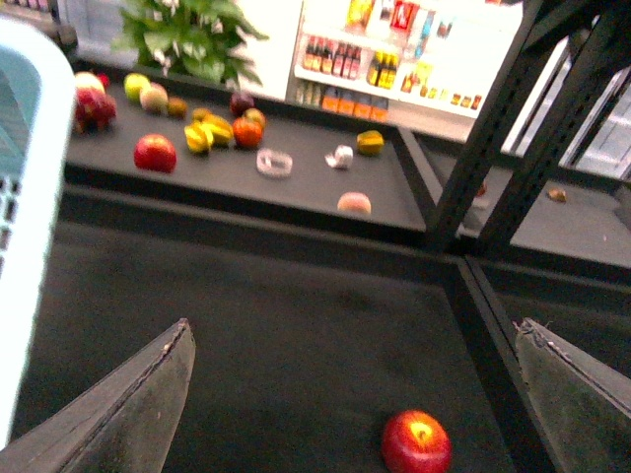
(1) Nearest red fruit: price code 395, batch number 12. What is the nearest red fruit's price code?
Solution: The nearest red fruit's price code is 395.
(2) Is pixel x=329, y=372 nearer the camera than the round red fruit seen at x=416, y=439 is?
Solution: no
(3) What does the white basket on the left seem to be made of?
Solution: Plastic, by the look of it
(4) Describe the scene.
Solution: The view looks across dark, flat display surfaces in what looks like a shop. A round red fruit sits on the near surface, and more colorful fruits are scattered on the surface behind it. In the background are a leafy green plant and a brightly lit rack of bottles and other goods.
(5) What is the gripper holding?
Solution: The gripper doesn't appear to be holding anything.
